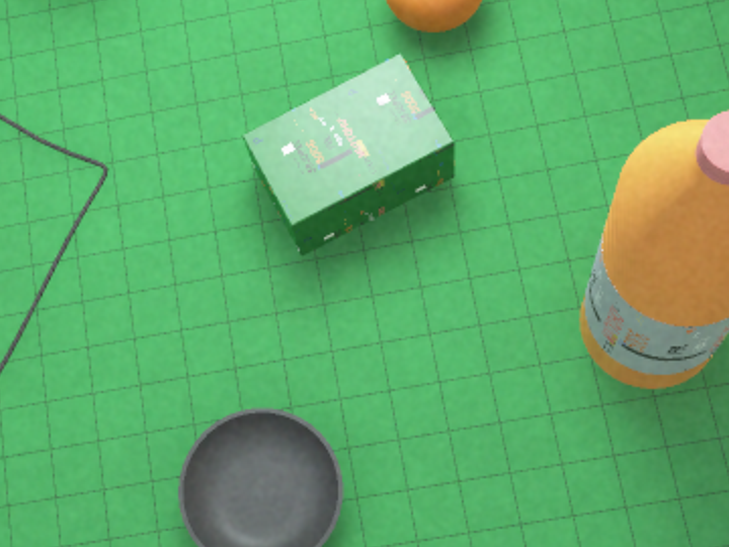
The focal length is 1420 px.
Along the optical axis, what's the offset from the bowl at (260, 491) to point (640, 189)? -21.6 cm
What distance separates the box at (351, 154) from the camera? 92.5 cm
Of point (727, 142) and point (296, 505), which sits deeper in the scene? Point (296, 505)
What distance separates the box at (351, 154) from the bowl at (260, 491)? 22.6 cm
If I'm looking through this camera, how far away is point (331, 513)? 90.7 cm
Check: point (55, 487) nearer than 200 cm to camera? Yes
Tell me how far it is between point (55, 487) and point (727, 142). 50.8 cm
